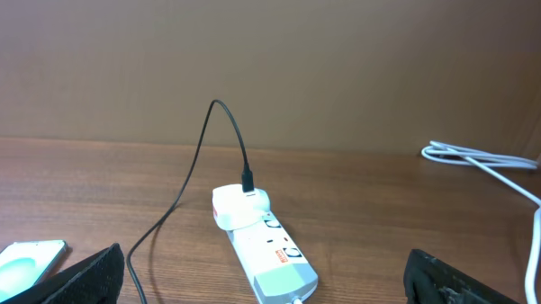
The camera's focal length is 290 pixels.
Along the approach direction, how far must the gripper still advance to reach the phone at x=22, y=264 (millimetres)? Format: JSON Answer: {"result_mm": 163}
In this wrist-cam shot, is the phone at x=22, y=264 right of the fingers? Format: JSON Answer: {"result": false}
